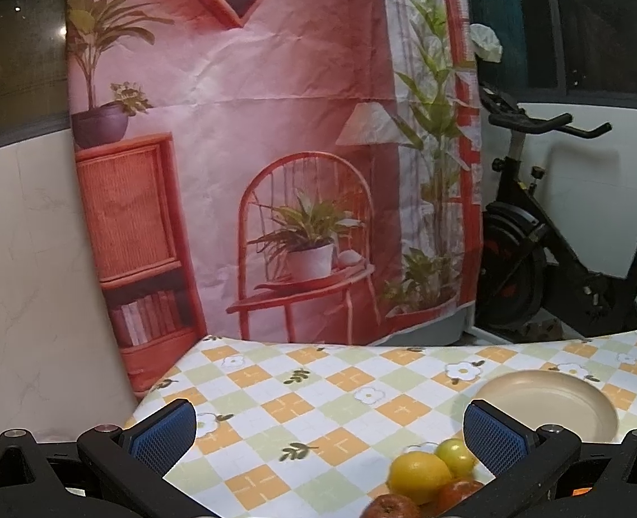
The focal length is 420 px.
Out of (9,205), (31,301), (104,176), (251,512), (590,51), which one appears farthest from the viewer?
(590,51)

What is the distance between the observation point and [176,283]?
0.91 metres

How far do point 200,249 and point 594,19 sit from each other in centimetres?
170.2

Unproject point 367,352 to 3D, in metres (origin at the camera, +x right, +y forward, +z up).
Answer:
(0.081, 0.682, -0.155)

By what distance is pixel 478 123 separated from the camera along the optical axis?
1.34 meters

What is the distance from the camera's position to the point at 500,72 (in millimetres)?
1706

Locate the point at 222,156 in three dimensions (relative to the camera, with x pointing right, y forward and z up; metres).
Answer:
(-0.215, 0.915, 0.233)

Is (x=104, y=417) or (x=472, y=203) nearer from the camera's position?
(x=104, y=417)

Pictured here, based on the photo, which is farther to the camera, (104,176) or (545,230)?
(545,230)

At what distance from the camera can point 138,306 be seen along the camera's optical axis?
866mm

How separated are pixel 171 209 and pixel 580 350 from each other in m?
0.85

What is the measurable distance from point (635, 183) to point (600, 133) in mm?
220

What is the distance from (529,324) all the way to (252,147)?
1281mm

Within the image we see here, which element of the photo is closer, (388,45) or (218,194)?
(218,194)

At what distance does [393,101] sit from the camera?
1.14 m

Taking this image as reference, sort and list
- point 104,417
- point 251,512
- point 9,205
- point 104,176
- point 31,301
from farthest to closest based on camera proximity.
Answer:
point 104,417 → point 31,301 → point 9,205 → point 104,176 → point 251,512

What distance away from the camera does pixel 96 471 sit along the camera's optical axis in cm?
7.4

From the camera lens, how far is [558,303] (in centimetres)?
133.8

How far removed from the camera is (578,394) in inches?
18.47

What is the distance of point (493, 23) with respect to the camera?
1702mm

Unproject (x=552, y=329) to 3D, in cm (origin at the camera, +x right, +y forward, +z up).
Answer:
(94.6, 149.3, -26.4)

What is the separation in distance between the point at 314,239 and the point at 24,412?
1030mm

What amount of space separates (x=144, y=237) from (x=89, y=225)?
0.413 ft
